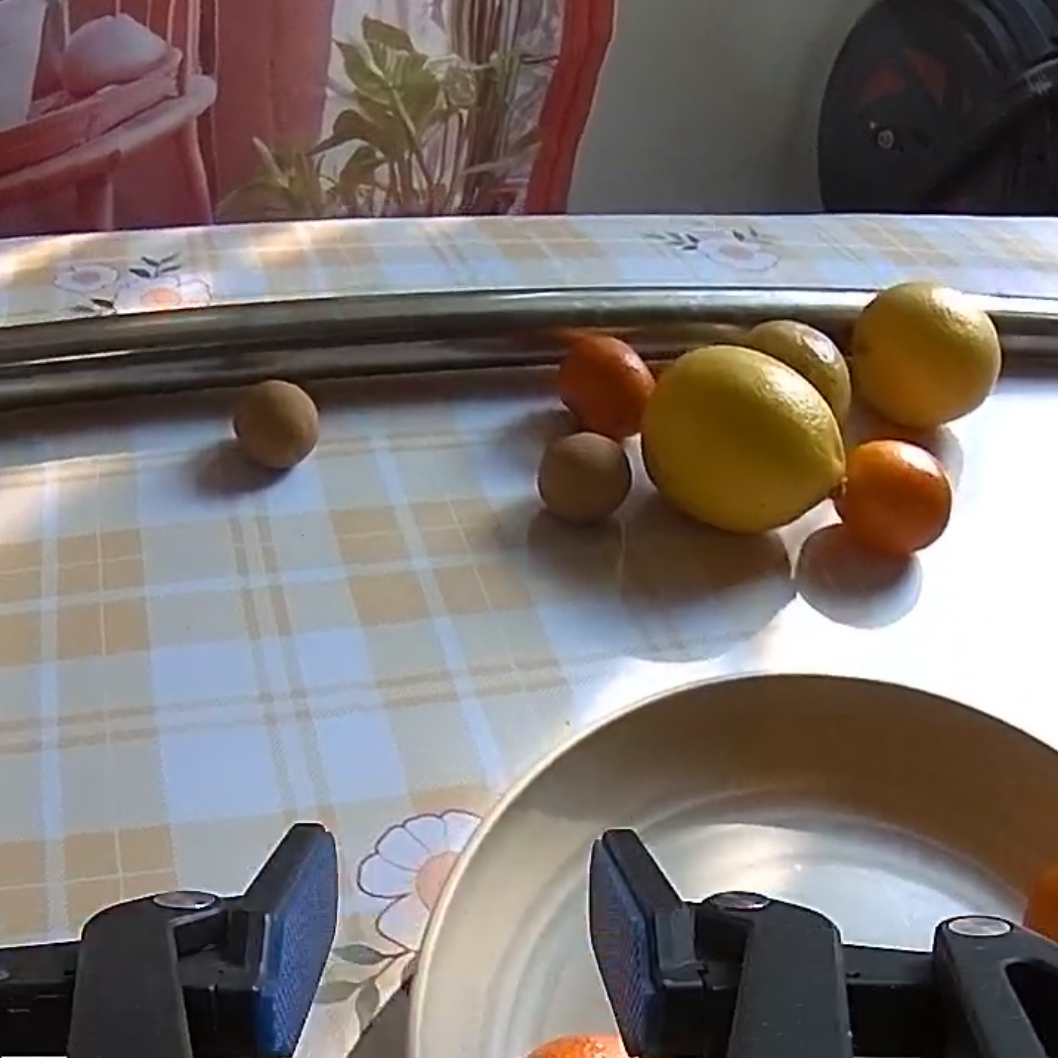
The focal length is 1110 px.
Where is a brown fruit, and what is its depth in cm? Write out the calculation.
Position in the image: (275, 420)
Edges: (275, 380), (275, 470)
Span in pixels = 470 - 380 = 90 px
True span ≈ 2.8 cm
Distance = focal length * true span / span in pixels = 1110 * 2.8 / 90 = 34.5 cm
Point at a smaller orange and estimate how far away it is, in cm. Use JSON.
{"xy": [891, 494], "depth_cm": 32.8}
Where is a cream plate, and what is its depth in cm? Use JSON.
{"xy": [891, 807], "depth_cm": 25.8}
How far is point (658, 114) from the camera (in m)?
1.453
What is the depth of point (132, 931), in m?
0.096
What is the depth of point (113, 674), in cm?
27.4
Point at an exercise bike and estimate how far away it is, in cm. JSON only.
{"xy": [974, 87], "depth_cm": 112.3}
